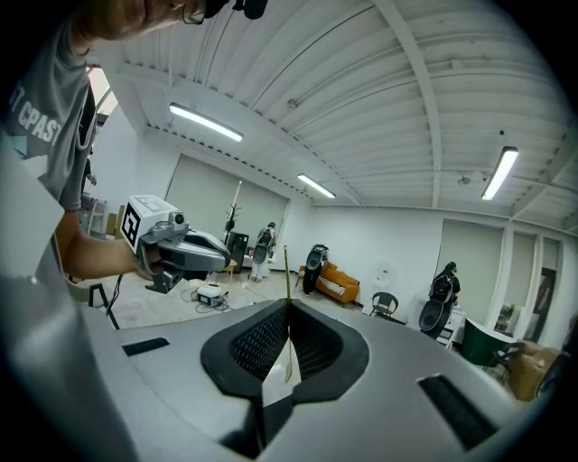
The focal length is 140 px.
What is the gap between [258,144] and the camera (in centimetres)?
240.6

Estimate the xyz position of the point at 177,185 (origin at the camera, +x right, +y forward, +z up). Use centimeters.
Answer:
(-278.5, 270.9, 114.6)

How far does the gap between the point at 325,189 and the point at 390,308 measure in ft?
10.075

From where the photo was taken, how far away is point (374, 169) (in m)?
2.142

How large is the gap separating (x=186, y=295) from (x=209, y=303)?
452 mm

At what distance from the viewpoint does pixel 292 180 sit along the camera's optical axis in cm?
386.4

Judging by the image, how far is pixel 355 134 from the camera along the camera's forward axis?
5.078 feet

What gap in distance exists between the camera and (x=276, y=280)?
375.5 cm

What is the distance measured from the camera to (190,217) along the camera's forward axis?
3.012 metres

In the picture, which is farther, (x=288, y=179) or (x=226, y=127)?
(x=288, y=179)

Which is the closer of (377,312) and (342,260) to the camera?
(377,312)

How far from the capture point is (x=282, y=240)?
4.583 meters

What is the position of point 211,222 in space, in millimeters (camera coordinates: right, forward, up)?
(-2100, 3351, 251)

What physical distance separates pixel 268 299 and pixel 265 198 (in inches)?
114.71

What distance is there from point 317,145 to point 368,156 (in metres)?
0.853

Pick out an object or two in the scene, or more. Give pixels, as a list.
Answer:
- thin spoon handle [286, 271]

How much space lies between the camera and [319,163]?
241.3 centimetres

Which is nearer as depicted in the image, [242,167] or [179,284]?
[179,284]
